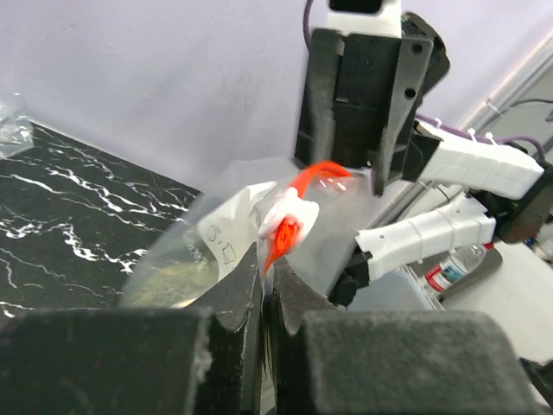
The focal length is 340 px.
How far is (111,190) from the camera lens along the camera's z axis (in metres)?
0.518

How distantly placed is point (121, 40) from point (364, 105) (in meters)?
0.460

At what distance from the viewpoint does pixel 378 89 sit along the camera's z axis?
0.252 meters

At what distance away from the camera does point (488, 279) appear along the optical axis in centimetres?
218.9

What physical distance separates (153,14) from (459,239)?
22.31 inches

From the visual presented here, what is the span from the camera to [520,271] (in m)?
2.066

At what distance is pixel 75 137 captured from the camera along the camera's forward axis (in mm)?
587

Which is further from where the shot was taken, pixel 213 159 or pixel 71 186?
pixel 213 159

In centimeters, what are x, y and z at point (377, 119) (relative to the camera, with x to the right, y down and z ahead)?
(8.2, -6.9, 25.8)

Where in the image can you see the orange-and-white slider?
[288,226]

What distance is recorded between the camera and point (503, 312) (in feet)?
6.694

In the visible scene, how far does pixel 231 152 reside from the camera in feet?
2.225

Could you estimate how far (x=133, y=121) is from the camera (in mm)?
611

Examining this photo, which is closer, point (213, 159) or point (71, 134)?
point (71, 134)

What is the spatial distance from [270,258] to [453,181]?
0.372 meters

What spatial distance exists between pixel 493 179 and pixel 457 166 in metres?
0.064

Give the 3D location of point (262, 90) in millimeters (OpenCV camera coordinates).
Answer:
(-15, -218, 616)

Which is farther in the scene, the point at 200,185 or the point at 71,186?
the point at 200,185
